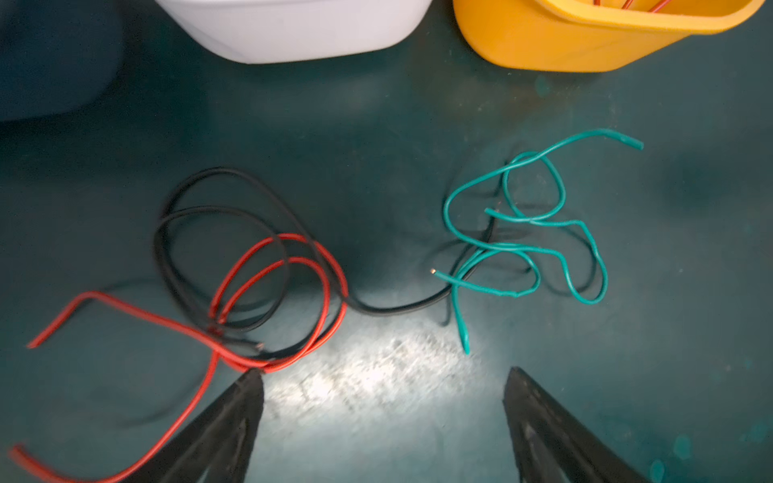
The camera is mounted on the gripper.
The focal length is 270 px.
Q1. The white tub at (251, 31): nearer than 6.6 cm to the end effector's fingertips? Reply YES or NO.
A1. NO

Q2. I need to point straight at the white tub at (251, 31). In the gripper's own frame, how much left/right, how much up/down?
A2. 5.6 cm to the left, 10.9 cm up

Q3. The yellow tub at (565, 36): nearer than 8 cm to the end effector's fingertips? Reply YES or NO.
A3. NO

